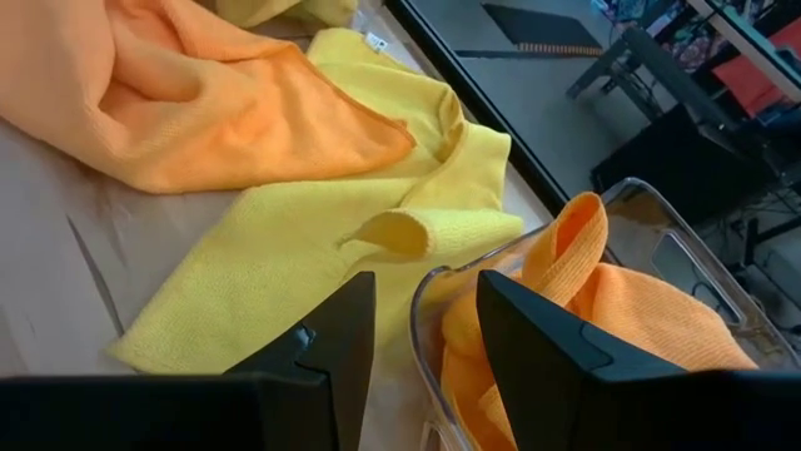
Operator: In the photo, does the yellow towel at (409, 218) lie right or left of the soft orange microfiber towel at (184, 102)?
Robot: Right
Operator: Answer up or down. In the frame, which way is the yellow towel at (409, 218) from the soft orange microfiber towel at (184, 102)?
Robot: Down
